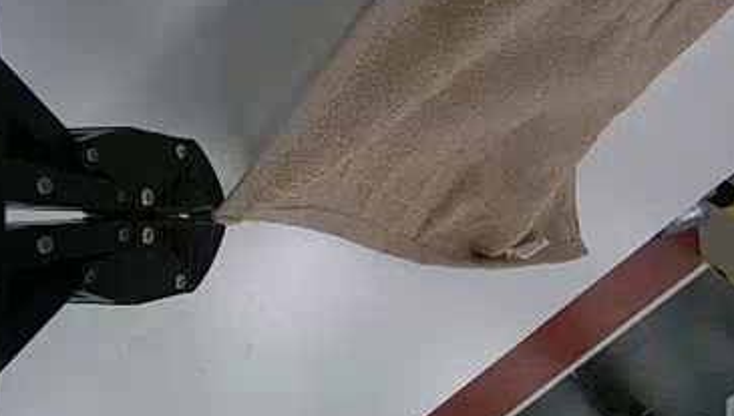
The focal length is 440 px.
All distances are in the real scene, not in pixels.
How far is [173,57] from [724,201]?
2389 mm

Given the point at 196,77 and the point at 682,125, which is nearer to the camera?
the point at 196,77

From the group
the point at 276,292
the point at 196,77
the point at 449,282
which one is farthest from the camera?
the point at 449,282

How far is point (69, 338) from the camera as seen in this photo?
0.908 ft

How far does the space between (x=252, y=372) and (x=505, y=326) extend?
9.89 inches

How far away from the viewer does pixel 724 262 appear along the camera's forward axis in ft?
7.461

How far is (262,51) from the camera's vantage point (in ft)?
0.854

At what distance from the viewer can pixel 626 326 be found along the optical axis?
104.67 inches

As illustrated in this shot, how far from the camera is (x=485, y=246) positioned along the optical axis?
14.73 inches

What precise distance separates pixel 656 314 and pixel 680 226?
1.139 metres

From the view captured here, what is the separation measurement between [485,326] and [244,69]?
1.060 feet

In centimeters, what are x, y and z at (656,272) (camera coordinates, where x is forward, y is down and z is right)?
(239.4, 35.9, 161.2)

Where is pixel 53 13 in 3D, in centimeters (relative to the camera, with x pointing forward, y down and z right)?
(21.7, -9.7, -15.5)

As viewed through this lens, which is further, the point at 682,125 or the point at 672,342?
the point at 672,342

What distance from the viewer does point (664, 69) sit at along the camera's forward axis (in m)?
0.330

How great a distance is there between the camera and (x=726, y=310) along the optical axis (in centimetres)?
321.7

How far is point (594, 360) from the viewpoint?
2.771m

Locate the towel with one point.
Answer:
(441, 145)
